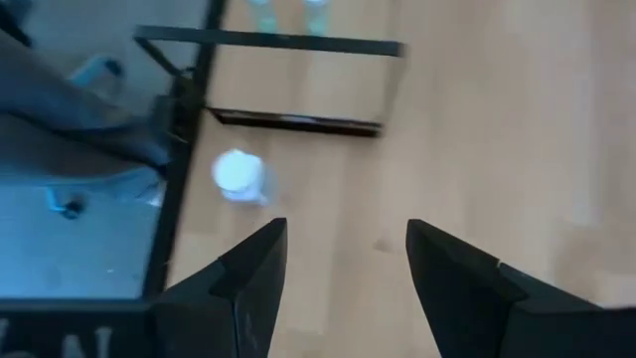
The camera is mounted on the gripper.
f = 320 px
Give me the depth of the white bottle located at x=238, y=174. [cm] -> 30.7
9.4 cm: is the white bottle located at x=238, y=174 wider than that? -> no
